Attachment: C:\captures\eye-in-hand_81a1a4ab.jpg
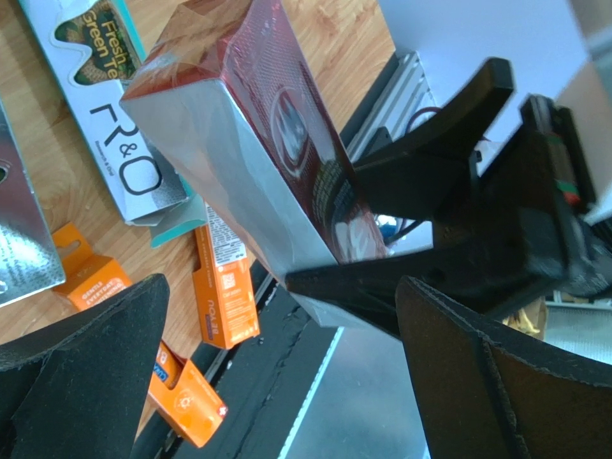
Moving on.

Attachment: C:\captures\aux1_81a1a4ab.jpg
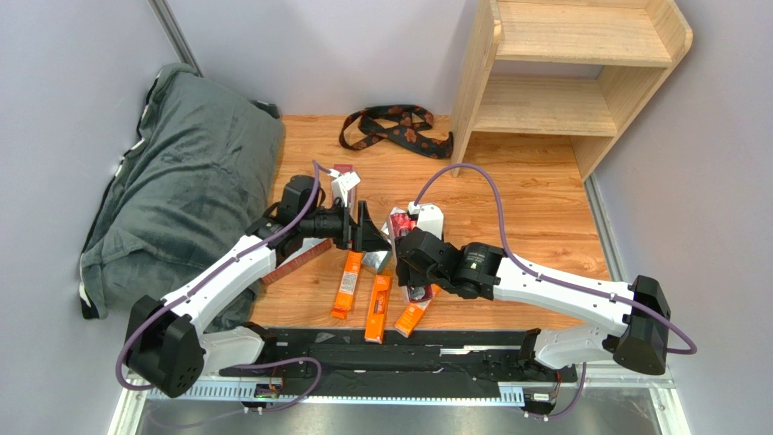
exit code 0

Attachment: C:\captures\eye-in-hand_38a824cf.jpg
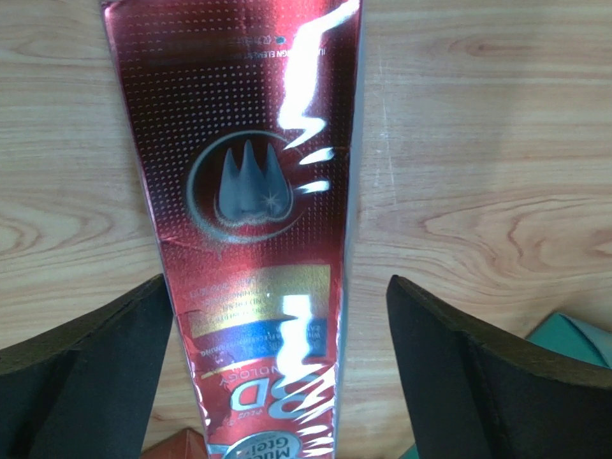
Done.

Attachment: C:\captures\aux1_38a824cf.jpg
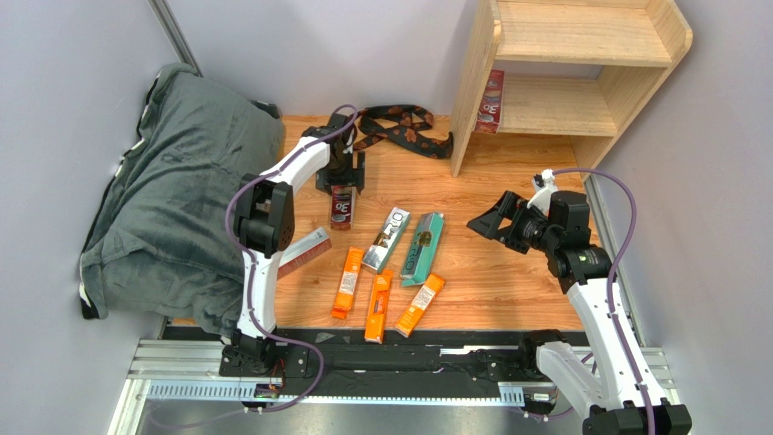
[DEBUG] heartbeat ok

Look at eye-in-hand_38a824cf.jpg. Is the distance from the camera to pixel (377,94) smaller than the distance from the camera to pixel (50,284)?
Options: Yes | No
Yes
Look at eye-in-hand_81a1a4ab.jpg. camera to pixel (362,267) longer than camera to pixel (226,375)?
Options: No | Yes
No
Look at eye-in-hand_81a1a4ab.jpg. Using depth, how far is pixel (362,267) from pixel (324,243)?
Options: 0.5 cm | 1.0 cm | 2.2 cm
2.2 cm
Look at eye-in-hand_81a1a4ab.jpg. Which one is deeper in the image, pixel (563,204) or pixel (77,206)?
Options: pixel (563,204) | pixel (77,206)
pixel (77,206)
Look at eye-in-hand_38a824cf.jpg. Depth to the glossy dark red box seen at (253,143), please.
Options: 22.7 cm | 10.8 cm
10.8 cm
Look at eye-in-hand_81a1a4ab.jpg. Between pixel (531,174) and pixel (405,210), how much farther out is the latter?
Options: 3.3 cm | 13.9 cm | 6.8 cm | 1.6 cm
6.8 cm
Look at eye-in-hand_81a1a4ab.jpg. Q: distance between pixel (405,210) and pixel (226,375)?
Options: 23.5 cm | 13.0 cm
23.5 cm
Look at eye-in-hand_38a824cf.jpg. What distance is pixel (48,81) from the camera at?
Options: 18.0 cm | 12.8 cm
12.8 cm
